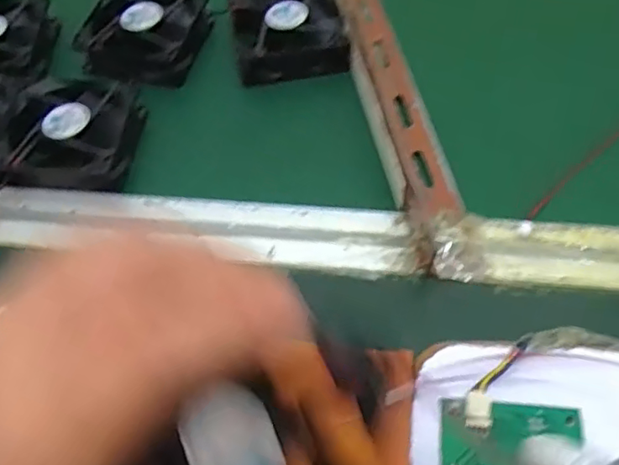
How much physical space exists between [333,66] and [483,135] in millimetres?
186

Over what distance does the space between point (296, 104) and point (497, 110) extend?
193 mm

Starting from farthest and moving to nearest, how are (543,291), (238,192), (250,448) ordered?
(238,192)
(543,291)
(250,448)

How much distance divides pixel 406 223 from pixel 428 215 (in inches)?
0.57

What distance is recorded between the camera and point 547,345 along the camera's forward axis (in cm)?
30.1

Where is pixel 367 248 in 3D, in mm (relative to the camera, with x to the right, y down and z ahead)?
(34, 10, 363)

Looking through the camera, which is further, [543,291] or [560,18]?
[560,18]

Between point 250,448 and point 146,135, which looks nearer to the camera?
point 250,448

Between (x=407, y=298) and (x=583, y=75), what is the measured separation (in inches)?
12.61

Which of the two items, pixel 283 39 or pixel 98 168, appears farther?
pixel 283 39

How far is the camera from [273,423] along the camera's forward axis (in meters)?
0.171

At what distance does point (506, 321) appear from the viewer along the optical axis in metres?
0.345

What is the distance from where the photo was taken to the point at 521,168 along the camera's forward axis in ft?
1.853

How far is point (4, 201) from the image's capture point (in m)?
0.376

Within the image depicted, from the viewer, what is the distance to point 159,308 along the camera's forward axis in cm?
14.4

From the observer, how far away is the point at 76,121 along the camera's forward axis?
0.398 m

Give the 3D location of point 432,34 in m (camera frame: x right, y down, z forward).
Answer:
(0.109, -0.173, 0.551)

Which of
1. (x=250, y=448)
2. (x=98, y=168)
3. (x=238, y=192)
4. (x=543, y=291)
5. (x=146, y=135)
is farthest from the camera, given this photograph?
(x=238, y=192)

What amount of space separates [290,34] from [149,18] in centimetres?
10.4

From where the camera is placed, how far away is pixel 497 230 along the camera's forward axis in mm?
364

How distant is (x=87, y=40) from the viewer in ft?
1.452

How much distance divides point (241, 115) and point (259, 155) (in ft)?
0.116

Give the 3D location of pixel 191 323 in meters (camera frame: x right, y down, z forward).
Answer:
(-0.029, 0.022, 0.145)
